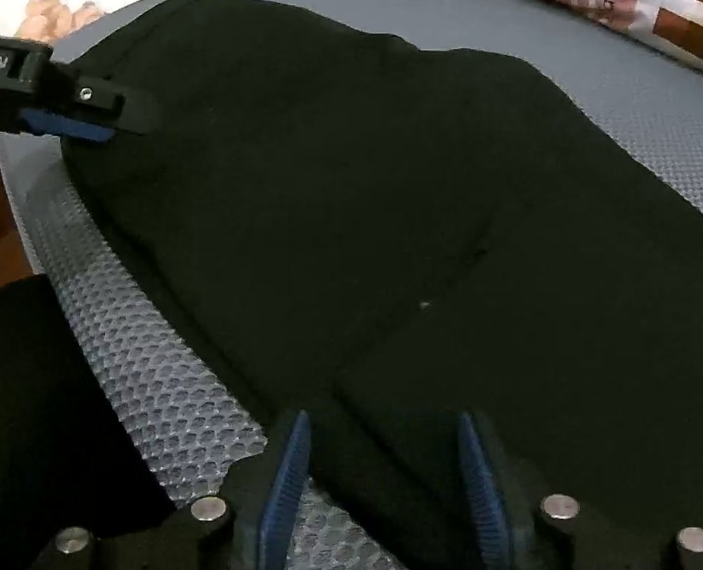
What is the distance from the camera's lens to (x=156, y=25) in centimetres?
29.4

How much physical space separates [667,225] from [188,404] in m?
0.20

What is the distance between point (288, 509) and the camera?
89mm

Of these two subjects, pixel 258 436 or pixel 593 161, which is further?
pixel 593 161

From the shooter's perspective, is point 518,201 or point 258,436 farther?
point 518,201

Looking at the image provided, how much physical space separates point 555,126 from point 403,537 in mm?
205

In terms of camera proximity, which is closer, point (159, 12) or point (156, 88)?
point (156, 88)

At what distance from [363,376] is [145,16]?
0.34 meters

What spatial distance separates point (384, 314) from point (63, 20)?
658 mm

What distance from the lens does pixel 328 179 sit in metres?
0.20

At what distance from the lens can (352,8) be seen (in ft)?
1.29

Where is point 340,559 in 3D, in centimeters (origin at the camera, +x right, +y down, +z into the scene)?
(-0.4, 7.7, 11.5)

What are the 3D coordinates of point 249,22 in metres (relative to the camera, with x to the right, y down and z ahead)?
(-0.074, -0.183, 0.284)

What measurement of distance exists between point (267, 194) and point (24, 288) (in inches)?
5.59

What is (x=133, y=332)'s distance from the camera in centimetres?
16.9

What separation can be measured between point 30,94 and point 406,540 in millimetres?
185

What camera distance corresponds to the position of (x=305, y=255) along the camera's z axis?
7.10 inches

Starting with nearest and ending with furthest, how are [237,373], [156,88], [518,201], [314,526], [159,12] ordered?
[314,526]
[237,373]
[518,201]
[156,88]
[159,12]

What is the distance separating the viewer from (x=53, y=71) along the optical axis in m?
0.13

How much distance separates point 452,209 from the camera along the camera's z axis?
0.18 m

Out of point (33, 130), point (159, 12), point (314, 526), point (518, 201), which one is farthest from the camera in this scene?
point (159, 12)

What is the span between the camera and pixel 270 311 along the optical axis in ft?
0.55

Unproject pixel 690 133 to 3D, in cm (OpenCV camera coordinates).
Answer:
(22.6, -10.6, 24.1)
